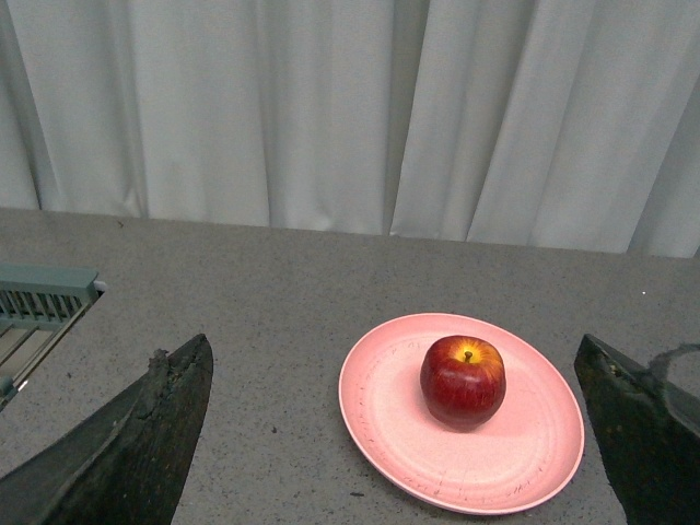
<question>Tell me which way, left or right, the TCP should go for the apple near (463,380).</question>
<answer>Easy: right.</answer>
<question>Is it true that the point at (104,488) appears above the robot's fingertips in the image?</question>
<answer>No.</answer>
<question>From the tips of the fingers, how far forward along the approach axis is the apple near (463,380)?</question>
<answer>About 0.196 metres.</answer>
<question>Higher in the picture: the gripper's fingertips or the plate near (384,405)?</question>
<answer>The gripper's fingertips are higher in the picture.</answer>
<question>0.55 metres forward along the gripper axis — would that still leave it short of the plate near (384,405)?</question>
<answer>No.</answer>
